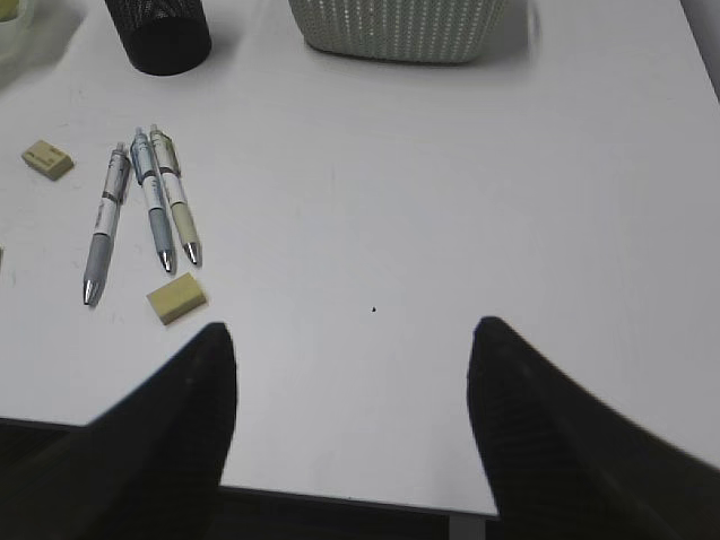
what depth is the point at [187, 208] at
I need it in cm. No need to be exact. Approximately 39 cm.
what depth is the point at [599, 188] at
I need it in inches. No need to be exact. It's about 16 in away.
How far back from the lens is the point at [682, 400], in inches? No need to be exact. 13 in from the camera.
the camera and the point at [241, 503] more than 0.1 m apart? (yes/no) Yes
